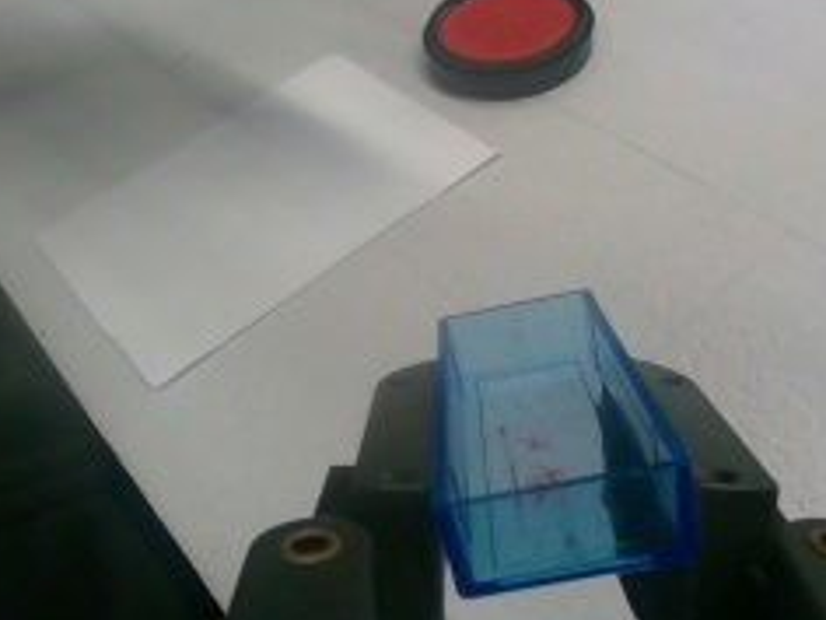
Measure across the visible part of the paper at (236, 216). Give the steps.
Physical size ≈ 14.4 cm
Endpoints: (96, 313), (408, 99)
Apparent size = √((408 - 96)² + (313 - 99)²) = 378 px
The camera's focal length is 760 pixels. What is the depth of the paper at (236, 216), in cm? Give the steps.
Depth = focal length × physical size / apparent size = 760 × 14.4 / 378 = 29.0 cm
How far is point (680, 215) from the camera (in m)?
0.251
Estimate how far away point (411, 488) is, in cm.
7.7
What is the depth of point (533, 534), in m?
0.075
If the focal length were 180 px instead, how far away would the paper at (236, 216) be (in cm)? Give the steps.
Depth = focal length × physical size / apparent size = 180 × 14.4 / 378 = 6.9 cm
